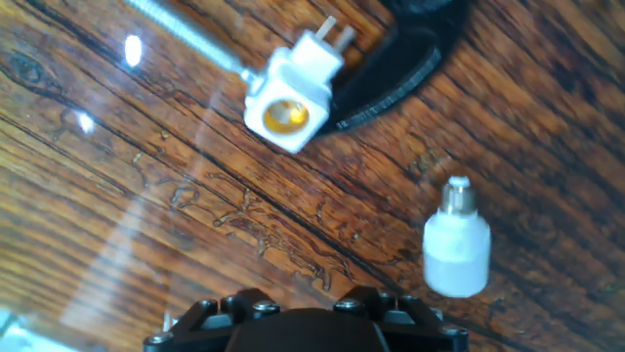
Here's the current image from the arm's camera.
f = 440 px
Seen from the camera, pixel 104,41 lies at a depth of 0.283 m.
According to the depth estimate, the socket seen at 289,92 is 0.254 m from the camera.
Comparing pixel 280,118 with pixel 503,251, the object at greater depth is pixel 503,251.
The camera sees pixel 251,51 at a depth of 0.286 m.
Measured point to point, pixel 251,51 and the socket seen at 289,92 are 0.053 m apart.
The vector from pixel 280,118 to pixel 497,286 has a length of 0.285 m.
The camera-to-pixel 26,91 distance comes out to 0.306 m.
